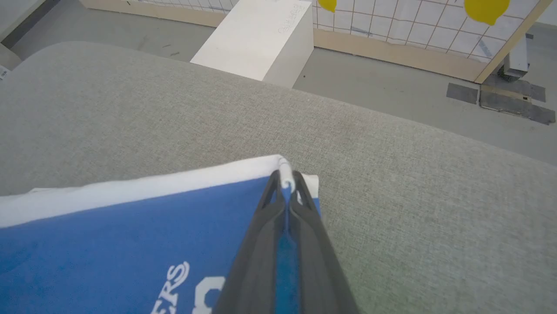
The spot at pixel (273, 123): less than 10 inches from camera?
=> Yes
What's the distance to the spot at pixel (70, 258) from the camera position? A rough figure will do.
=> ~12 centimetres
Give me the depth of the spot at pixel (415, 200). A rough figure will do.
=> ~13 centimetres
